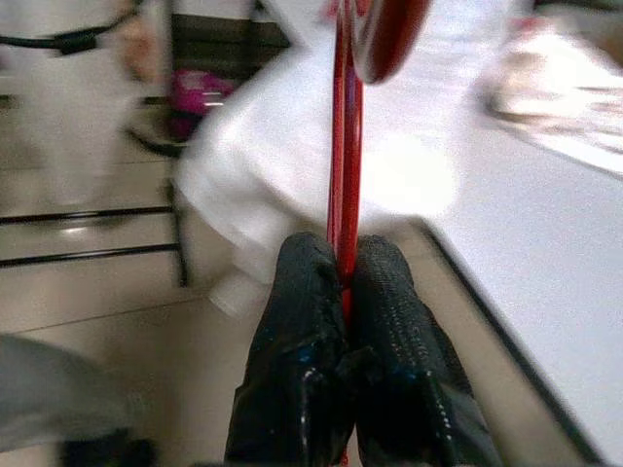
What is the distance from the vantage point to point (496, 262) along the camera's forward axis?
0.306 metres

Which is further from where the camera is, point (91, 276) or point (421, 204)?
point (91, 276)

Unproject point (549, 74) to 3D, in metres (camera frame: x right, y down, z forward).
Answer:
(0.270, -0.175, 0.446)

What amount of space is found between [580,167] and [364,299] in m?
0.480

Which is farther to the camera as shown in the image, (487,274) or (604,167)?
(604,167)

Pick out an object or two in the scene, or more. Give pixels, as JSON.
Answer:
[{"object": "thin red wire hanger", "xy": [343, 146]}]

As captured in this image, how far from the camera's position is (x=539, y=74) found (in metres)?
0.452

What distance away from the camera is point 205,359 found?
872 millimetres

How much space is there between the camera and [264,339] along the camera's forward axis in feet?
0.204

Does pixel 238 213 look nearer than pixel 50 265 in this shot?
Yes

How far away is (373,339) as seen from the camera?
62 millimetres

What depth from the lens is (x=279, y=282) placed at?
0.072 m

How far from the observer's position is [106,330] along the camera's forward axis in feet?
2.841

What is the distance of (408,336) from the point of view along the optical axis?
2.38 inches

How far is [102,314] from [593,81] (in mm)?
956

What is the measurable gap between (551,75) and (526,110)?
43mm

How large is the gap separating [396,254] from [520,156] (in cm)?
41.2

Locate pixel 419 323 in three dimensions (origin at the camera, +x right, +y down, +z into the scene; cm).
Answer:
(1.7, 1.5, 6.3)
